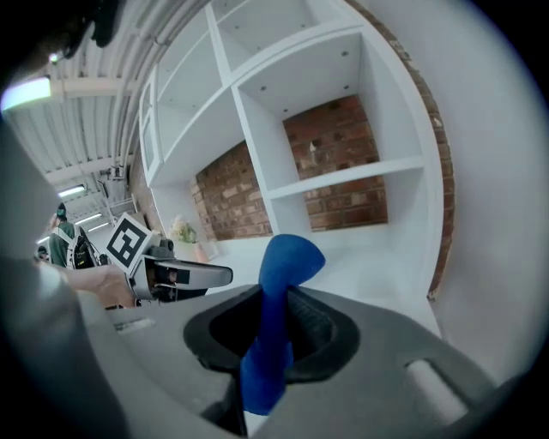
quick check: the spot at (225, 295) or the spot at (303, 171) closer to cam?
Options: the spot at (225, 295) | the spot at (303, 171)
the spot at (225, 295)
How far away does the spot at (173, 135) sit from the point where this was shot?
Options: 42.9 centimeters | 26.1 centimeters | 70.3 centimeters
42.9 centimeters
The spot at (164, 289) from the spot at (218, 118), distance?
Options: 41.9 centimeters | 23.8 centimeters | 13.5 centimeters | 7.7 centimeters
41.9 centimeters
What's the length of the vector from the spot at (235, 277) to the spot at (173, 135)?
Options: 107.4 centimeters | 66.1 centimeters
66.1 centimeters
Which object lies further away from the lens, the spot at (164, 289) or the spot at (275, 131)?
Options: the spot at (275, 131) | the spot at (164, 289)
the spot at (275, 131)
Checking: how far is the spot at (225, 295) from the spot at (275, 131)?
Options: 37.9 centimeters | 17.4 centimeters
37.9 centimeters
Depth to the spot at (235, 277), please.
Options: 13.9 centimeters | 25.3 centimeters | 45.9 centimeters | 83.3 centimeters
45.9 centimeters
